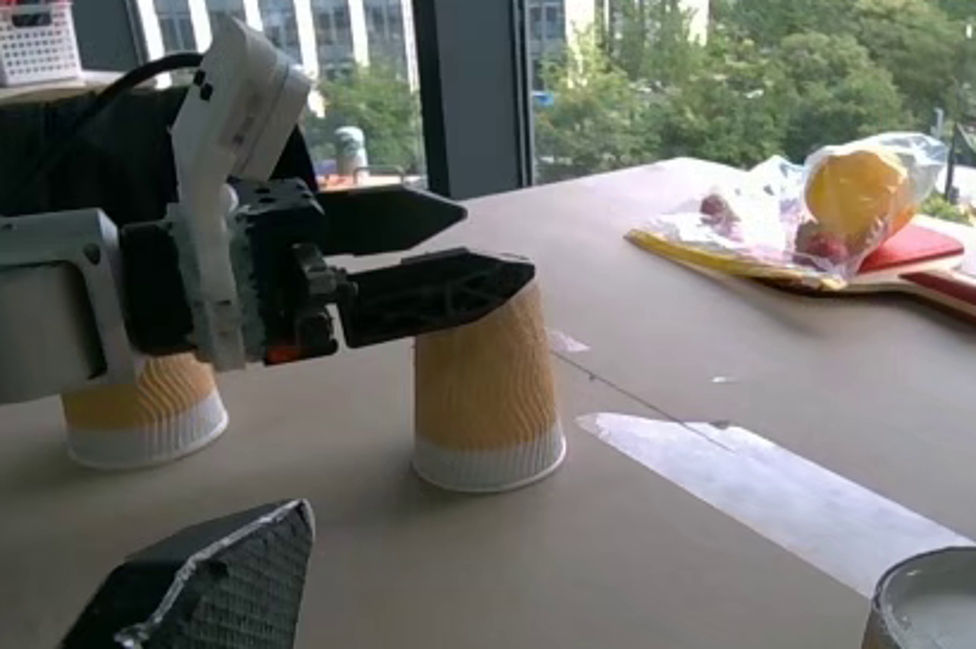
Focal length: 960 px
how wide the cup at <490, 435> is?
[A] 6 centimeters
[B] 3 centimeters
A

